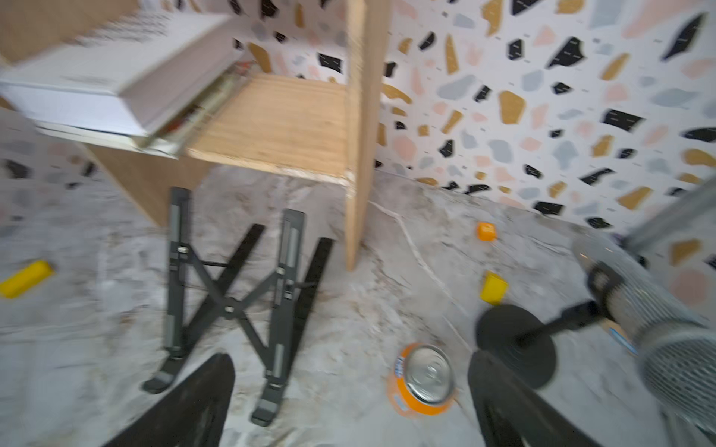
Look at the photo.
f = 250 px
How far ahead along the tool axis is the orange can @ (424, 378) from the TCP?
Roughly 104 millimeters ahead of the tips.
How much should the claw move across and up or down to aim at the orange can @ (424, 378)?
The offset is 73 millimeters right and 165 millimeters down.
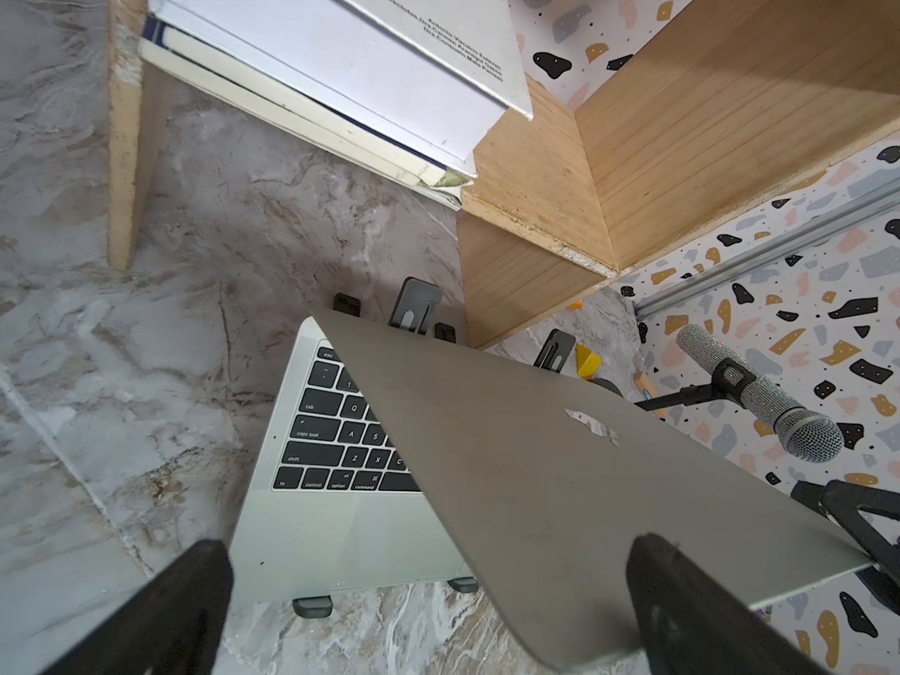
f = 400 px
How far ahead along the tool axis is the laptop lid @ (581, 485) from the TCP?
Roughly 52 millimeters ahead of the tips.
